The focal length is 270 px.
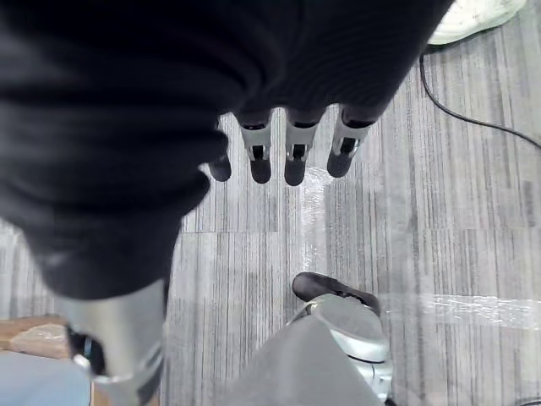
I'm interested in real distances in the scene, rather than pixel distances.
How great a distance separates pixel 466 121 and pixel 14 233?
1.15 meters

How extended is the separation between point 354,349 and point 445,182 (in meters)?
0.43

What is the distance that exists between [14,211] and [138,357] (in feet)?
0.14

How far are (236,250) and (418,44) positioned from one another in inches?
22.76

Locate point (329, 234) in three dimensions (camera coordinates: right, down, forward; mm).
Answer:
(155, 42, 582)

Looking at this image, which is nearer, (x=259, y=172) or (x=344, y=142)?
(x=344, y=142)

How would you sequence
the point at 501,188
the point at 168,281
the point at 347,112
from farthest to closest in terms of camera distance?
the point at 501,188 → the point at 347,112 → the point at 168,281

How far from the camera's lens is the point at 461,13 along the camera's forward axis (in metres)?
0.54

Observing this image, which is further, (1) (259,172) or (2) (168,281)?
(1) (259,172)

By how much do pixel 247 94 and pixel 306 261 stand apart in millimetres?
549

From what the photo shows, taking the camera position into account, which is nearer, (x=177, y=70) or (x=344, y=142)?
(x=177, y=70)

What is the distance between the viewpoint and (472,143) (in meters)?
0.53

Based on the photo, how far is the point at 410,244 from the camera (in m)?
0.54

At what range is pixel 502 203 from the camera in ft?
1.67

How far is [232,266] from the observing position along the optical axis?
24.63 inches

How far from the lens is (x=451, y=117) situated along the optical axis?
0.54 metres

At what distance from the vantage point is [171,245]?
6.7cm

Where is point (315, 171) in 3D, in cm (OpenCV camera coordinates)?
(12.9, -9.8, 59.5)

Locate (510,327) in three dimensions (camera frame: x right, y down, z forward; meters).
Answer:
(0.471, 0.209, 0.495)

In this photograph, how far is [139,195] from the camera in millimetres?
54

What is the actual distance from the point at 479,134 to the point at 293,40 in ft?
2.10

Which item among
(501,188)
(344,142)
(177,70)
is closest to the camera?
(177,70)

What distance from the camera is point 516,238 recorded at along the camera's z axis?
1.638 ft
